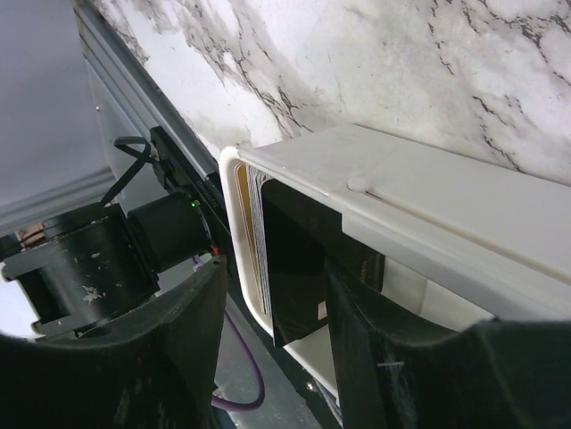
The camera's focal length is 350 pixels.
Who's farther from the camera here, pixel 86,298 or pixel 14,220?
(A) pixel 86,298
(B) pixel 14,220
(B)
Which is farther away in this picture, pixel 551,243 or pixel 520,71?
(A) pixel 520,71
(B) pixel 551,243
(A)
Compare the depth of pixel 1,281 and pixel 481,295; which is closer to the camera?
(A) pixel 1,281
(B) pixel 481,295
(B)
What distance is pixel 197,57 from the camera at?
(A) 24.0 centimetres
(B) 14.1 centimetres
(A)
